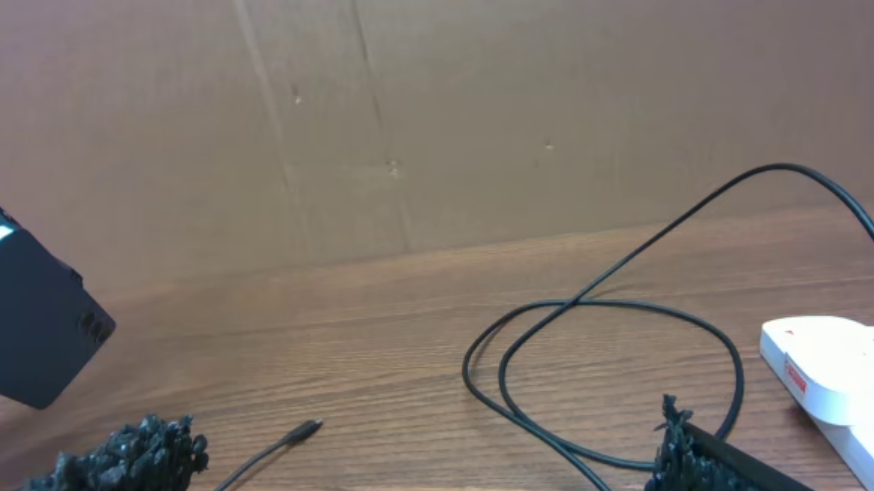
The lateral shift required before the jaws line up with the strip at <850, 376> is 9.0 inches to the right.
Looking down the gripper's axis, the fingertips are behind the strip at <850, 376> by 5.6 inches.
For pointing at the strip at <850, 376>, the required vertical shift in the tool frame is down.
